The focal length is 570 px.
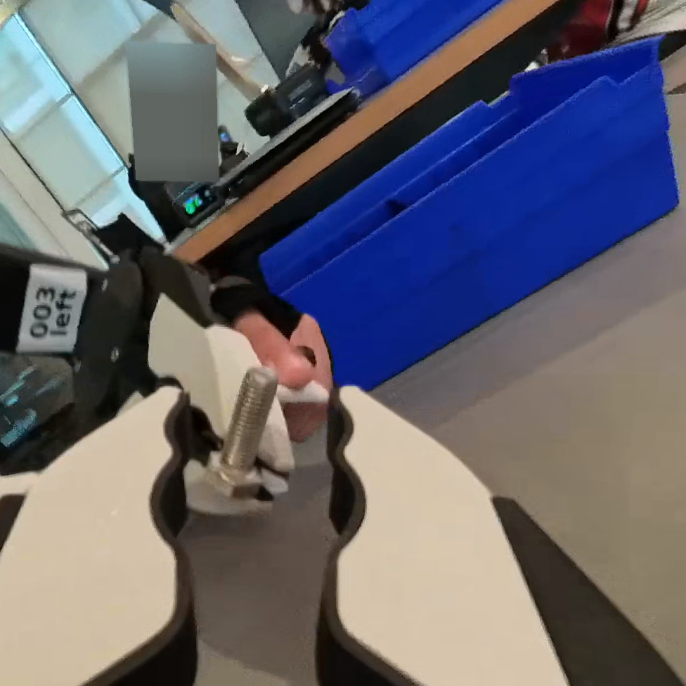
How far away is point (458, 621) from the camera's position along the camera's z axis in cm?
7.0

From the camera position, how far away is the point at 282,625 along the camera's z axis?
26.6cm

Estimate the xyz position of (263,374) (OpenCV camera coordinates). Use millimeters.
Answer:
(-22, 10, 149)

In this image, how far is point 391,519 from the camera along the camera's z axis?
0.09 meters

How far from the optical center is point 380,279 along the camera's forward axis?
40.4cm

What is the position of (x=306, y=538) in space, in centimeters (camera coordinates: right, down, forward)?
(-2.3, 11.7, 32.0)

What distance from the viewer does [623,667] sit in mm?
67

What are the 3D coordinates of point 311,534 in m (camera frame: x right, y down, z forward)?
(-0.021, 0.115, 0.321)

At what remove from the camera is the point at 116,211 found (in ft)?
16.38

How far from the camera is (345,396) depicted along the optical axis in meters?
0.12

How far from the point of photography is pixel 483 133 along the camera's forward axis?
58.6cm

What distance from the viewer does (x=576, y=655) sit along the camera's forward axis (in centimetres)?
6.8
